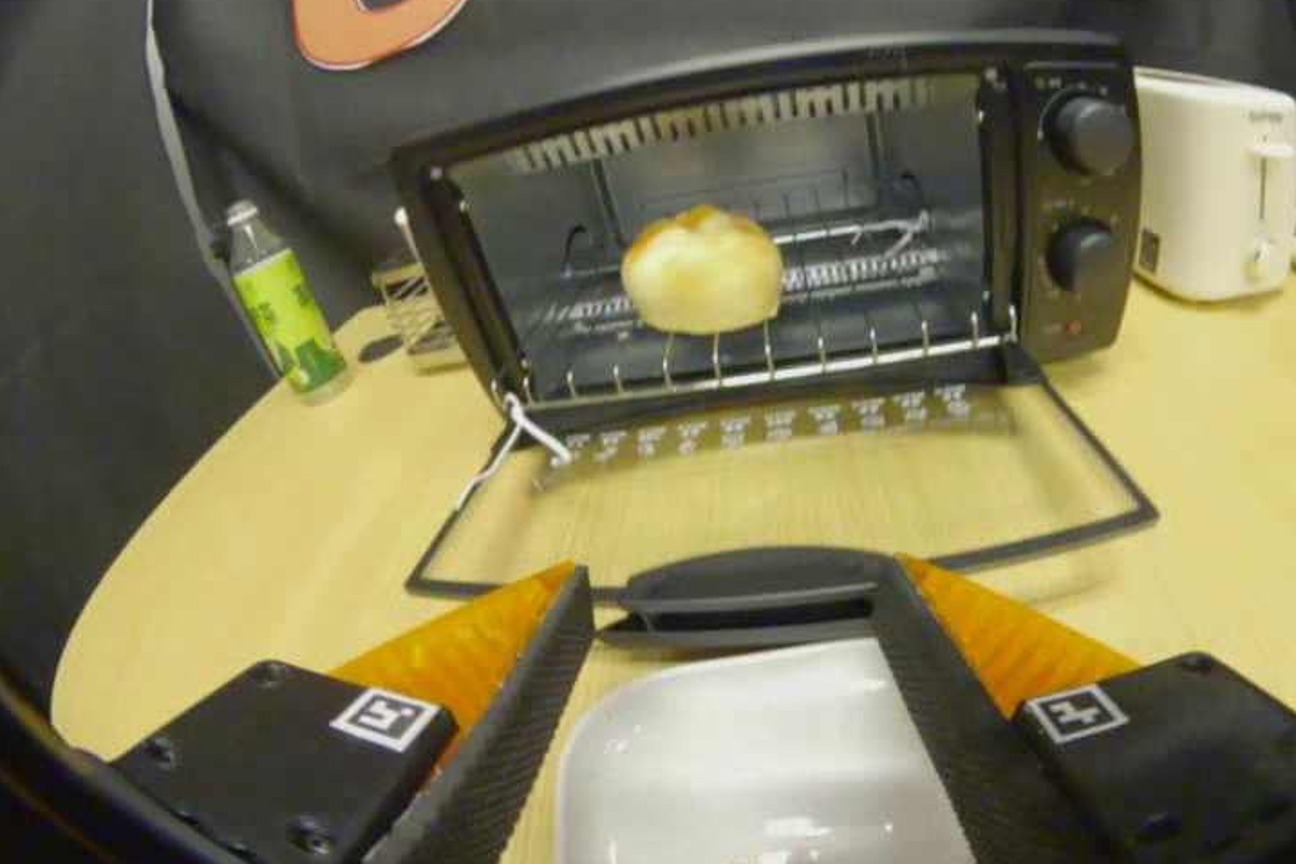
Starting at the black toaster oven seen at (794, 226) in the picture, which horizontal direction leads away from the white toaster seen at (1217, 187), left or right?
=> Left.
If a reach ended at the green-labelled bottle seen at (282, 302) instead of the white toaster seen at (1217, 187), which way must the arm go to fix it, left or right?
=> Right.
Tallying items from right to left across the image, does the round bread roll seen at (702, 270) get tallied before the green-labelled bottle seen at (282, 302)?
=> Yes.
Which wording, closer to or farther from, turns 'the black toaster oven seen at (794, 226) is ___ the lens than the round bread roll seen at (702, 270)' into an incorrect statement?
=> Closer to.
Suppose we store range-from-camera for the green-labelled bottle seen at (282, 302) and the round bread roll seen at (702, 270). Which gets the minimum of the two ranges, the round bread roll seen at (702, 270) or the green-labelled bottle seen at (282, 302)?
=> The round bread roll.
